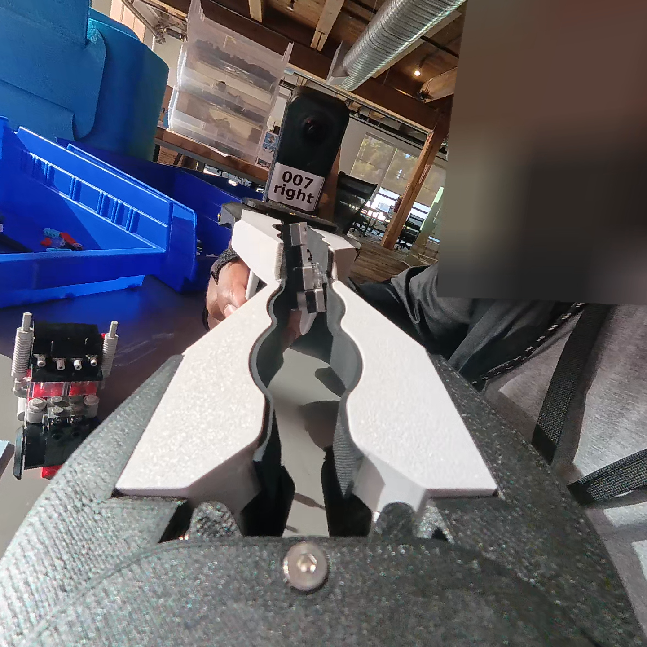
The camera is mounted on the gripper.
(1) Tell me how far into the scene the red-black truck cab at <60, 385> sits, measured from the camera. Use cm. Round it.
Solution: ~19 cm.
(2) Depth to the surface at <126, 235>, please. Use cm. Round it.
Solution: ~39 cm.
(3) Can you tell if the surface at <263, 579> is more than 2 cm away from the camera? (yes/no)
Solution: Yes.
